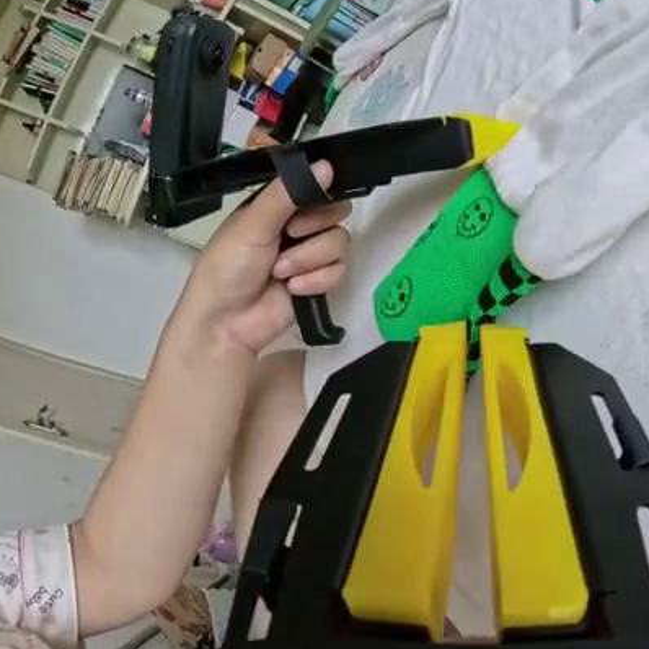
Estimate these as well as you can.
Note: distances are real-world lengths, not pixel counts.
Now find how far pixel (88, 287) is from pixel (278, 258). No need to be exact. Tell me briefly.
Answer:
About 3.5 m, straight-line.
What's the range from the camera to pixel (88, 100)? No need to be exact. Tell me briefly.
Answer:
About 2.9 m.
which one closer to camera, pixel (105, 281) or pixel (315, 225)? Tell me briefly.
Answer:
Pixel (315, 225), it seems.
